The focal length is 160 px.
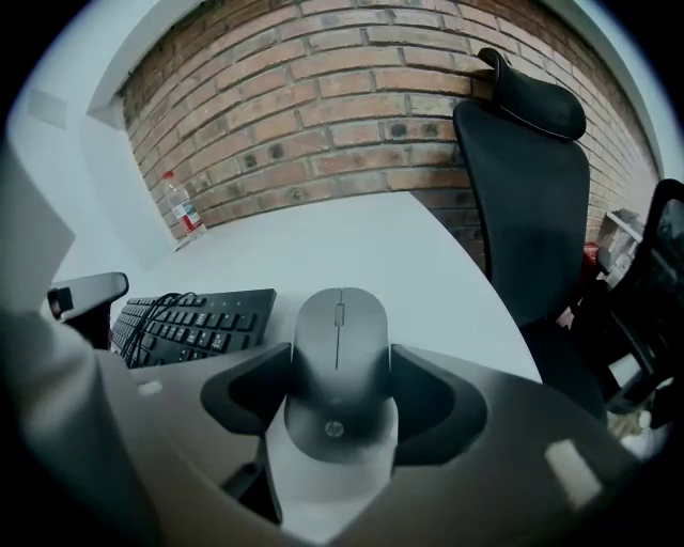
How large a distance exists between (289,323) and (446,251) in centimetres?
20.5

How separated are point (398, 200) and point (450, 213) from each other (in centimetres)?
19.9

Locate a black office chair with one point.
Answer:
[524, 171]

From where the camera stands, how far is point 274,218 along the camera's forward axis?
0.38 metres

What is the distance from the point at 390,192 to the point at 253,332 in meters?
0.41

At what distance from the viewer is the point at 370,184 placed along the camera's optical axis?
375mm

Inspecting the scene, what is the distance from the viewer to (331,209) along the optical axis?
0.35 m

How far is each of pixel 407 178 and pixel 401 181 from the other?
17 millimetres

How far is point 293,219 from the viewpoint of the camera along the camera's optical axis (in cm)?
34.5

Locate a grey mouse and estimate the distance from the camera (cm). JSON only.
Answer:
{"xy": [340, 342], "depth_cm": 8.5}

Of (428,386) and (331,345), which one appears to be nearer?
(428,386)

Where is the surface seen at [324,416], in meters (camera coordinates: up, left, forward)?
(-0.074, 0.009, 0.066)

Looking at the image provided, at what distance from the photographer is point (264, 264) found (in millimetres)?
233

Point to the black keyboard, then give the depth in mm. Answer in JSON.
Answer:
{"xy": [198, 316], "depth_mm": 132}

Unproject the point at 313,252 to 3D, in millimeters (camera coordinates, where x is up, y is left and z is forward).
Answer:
(27, 41, 233)

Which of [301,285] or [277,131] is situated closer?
[301,285]

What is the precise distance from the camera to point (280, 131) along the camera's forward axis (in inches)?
11.64

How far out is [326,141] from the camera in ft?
1.02

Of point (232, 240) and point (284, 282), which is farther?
point (232, 240)

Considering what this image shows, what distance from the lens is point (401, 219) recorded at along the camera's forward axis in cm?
26.5
